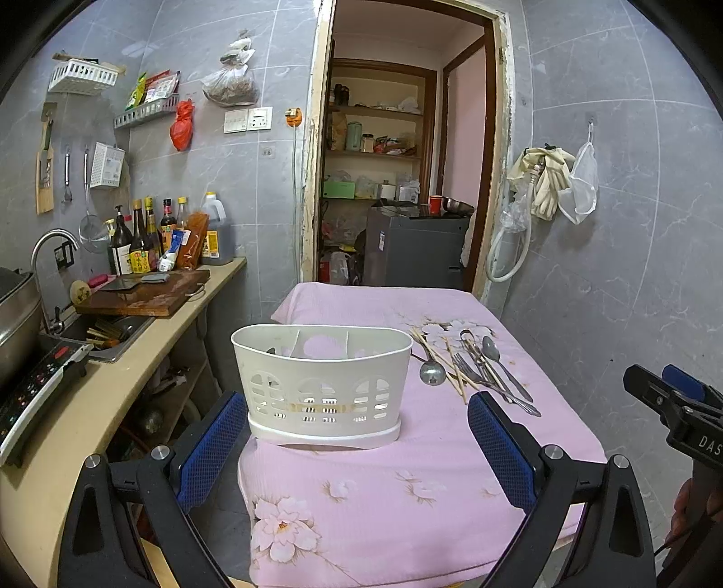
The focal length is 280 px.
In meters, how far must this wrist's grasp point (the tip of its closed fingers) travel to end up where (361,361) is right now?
0.120

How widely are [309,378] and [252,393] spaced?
75 mm

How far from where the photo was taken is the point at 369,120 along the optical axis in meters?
1.843

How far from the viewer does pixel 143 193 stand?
764 millimetres

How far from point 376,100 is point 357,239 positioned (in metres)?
1.208

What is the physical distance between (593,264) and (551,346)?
0.326 m

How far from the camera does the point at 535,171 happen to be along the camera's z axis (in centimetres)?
70.7

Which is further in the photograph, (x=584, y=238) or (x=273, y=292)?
(x=273, y=292)

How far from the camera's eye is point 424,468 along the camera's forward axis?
26.4 cm

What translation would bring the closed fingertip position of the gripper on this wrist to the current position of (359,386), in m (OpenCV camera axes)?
(0.002, 0.033, 0.132)

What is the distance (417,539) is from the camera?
7.06 inches

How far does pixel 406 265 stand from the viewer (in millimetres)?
1393

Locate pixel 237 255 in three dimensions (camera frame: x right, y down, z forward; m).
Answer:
(-0.436, -0.219, 0.936)

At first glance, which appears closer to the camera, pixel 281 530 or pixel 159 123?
pixel 281 530

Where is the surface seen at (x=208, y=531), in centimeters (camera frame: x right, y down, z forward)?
(-50.5, 73.2, 62.8)

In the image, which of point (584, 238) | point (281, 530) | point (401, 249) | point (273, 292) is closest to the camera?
point (281, 530)

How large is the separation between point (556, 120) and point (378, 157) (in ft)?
5.225

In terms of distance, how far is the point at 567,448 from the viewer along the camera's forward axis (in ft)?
0.914

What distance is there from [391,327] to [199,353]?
78.2 centimetres

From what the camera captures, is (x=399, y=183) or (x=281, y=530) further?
(x=399, y=183)

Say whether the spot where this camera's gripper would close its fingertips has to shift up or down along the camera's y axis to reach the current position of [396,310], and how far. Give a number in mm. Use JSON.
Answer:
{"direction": "up", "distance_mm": 47}

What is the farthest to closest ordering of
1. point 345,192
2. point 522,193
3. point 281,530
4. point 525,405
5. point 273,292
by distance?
1. point 345,192
2. point 273,292
3. point 522,193
4. point 525,405
5. point 281,530

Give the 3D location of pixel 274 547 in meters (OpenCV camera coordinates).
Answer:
(-0.075, 0.213, 0.180)

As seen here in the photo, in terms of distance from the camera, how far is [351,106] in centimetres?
171.5

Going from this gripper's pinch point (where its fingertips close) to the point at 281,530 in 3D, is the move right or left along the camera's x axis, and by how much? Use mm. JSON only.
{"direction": "left", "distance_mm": 70}

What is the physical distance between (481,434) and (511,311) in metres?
1.132

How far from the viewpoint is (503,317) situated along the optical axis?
43.66 inches
